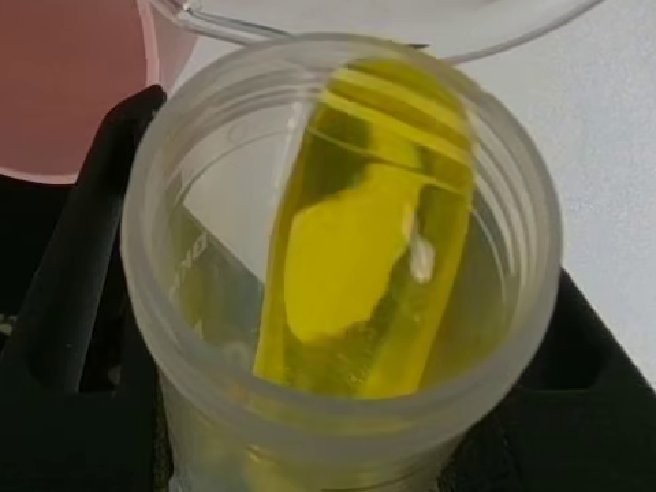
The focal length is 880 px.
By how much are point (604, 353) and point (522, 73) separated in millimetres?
148

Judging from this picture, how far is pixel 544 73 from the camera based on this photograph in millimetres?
220

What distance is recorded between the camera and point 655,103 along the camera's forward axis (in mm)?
211

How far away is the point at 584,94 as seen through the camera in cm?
21.9

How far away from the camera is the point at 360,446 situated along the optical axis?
0.253 ft

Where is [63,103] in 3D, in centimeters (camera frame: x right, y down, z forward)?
(-6.9, -3.7, 22.1)

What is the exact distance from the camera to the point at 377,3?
0.23m

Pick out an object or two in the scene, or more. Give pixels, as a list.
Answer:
- tube (361, 252)

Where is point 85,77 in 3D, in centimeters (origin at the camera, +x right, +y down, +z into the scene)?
(-6.4, -4.4, 22.3)

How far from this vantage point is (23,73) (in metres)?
0.23

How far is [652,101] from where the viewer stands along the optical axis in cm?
21.1

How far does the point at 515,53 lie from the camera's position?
220mm
